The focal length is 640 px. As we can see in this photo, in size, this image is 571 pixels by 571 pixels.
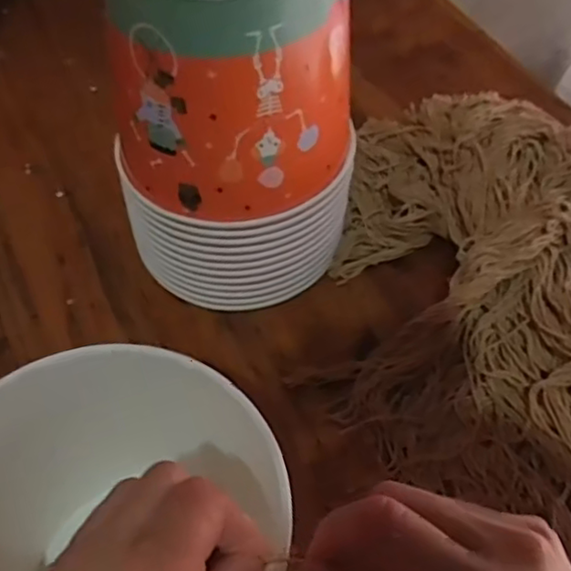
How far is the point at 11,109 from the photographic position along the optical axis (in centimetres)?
61.0

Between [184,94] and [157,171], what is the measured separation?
0.200 feet

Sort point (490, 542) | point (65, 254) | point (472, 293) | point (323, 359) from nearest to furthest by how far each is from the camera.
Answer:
point (490, 542) < point (472, 293) < point (323, 359) < point (65, 254)

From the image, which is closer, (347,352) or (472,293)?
(472,293)

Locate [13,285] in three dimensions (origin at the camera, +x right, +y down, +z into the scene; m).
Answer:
(-0.213, 0.000, 0.487)

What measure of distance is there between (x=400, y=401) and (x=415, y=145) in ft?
0.766

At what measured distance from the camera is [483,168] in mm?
483

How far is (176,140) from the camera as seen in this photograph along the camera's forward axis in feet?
1.232

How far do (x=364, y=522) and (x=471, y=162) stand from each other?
0.343 metres

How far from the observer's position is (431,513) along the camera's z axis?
21.8 cm

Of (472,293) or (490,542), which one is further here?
(472,293)

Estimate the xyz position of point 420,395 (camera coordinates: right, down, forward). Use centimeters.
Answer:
(8.6, 7.2, 41.7)

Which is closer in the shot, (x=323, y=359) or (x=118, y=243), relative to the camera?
(x=323, y=359)

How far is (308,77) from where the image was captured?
0.370 metres

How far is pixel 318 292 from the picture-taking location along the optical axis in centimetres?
49.1

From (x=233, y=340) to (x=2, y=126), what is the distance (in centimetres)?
32.3

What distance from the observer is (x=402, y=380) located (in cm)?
42.6

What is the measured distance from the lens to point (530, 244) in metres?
0.424

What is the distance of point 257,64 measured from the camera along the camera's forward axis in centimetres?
34.4

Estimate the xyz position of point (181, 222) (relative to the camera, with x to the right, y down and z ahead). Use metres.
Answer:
(-0.069, -0.040, 0.424)

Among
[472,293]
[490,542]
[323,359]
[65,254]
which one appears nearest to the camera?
[490,542]

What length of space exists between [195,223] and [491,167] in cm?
21.6

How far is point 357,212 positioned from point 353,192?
2.0 cm
